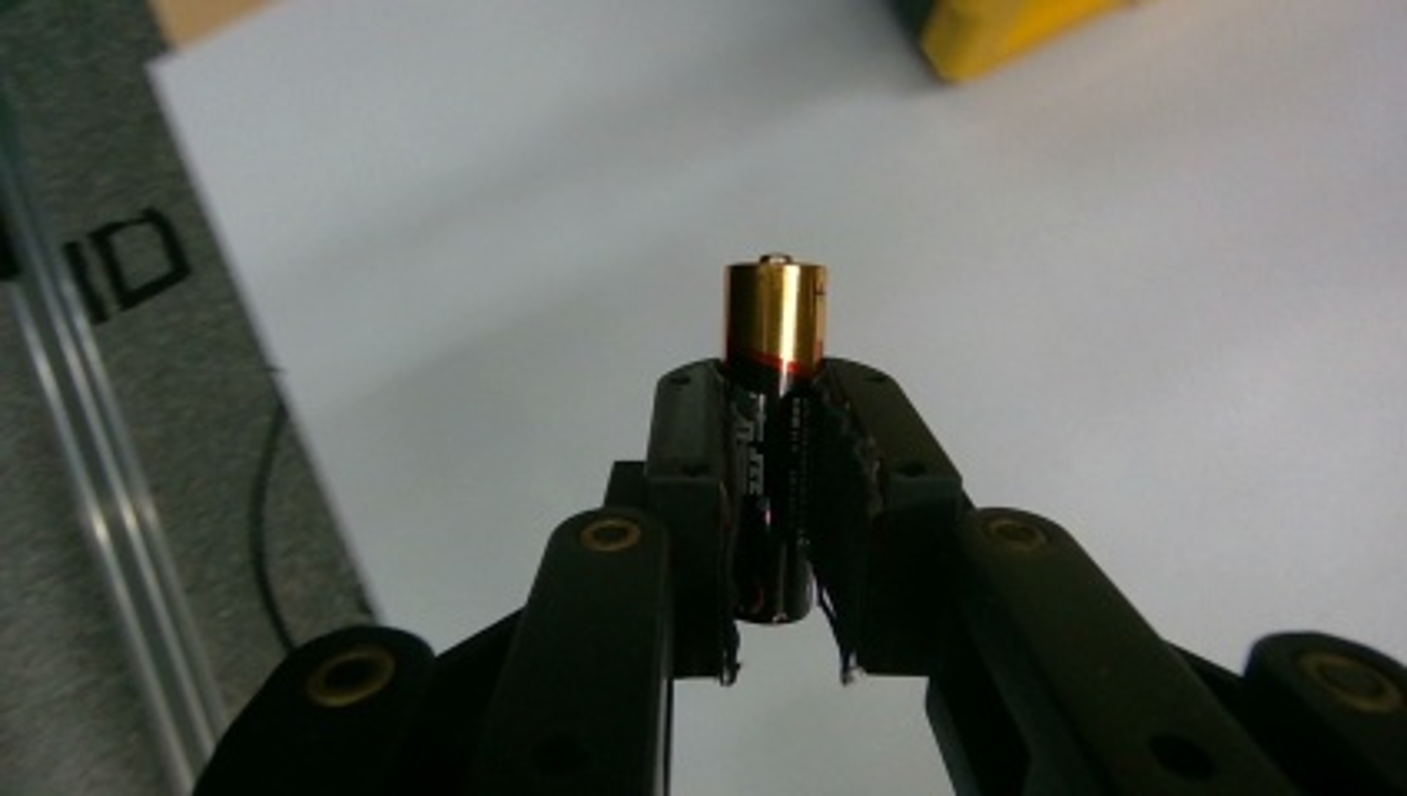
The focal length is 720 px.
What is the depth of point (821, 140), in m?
0.243
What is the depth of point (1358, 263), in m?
0.228
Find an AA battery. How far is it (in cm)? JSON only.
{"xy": [774, 346], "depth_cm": 9.2}
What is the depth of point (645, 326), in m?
0.243
